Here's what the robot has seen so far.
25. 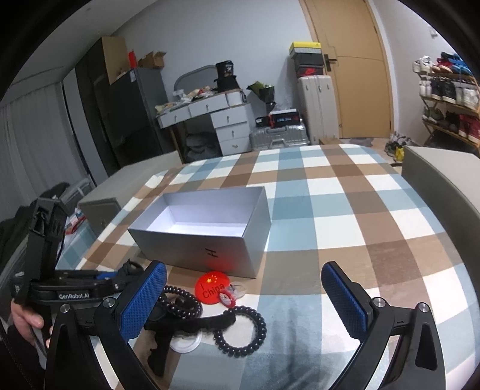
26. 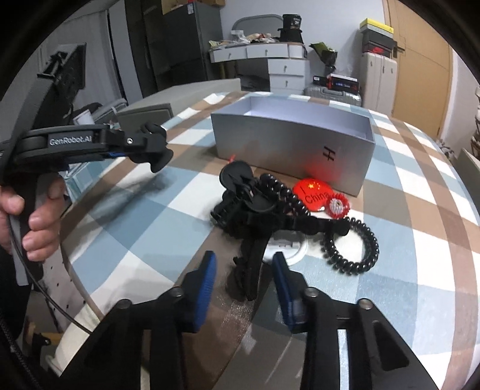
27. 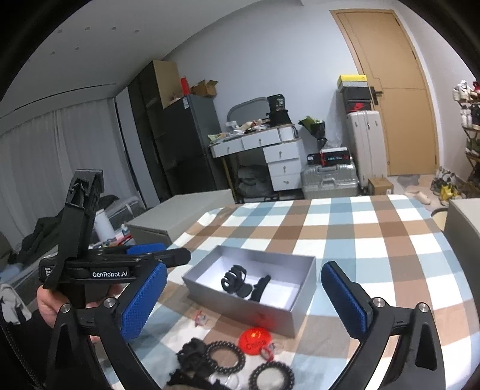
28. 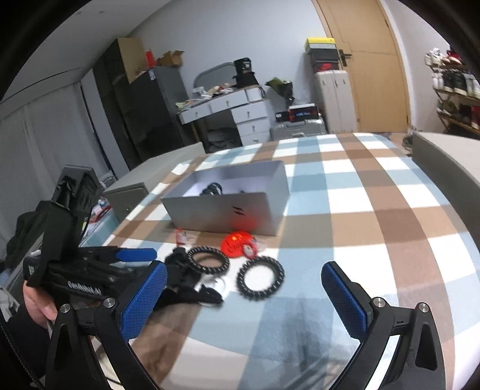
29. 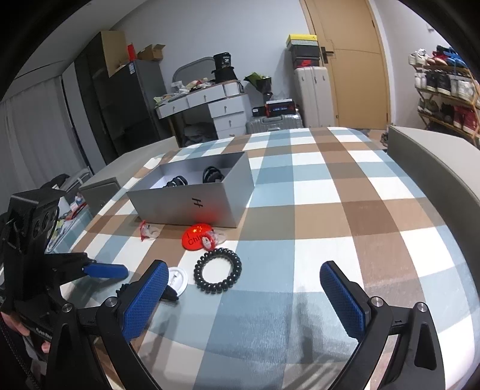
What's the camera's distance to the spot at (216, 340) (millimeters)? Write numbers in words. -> One hundred twenty millimetres.
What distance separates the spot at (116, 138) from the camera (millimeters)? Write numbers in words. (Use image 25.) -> One thousand nine hundred seven millimetres.
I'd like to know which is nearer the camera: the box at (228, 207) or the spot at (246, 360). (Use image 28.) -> The spot at (246, 360).
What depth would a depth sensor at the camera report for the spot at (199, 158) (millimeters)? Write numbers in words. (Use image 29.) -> Two hundred ninety-four millimetres.
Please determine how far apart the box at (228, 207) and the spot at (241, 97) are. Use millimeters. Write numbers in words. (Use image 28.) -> One thousand six hundred sixty-one millimetres.
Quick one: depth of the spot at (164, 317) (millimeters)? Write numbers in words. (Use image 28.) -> One hundred sixty-five millimetres.
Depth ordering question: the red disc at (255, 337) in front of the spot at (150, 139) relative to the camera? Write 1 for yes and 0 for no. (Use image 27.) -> 1
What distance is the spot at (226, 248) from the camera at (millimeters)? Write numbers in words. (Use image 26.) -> One hundred forty-four millimetres.
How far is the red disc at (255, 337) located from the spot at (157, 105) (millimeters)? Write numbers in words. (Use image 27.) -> Two thousand seven hundred sixty-two millimetres.
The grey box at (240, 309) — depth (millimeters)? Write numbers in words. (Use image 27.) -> Two hundred thirteen millimetres.
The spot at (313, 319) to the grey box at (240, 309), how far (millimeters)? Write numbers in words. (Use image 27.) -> Ninety-nine millimetres.
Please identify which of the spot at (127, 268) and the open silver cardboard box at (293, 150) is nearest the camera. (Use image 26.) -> The spot at (127, 268).
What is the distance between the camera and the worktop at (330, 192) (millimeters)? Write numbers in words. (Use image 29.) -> Two hundred forty-five millimetres.
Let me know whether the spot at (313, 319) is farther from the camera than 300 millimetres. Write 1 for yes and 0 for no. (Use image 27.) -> 0
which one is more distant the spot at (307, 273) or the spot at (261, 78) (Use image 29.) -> The spot at (261, 78).
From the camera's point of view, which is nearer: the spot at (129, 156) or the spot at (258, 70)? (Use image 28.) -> The spot at (258, 70).
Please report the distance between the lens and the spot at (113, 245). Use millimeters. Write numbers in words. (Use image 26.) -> One hundred fifty-four millimetres.
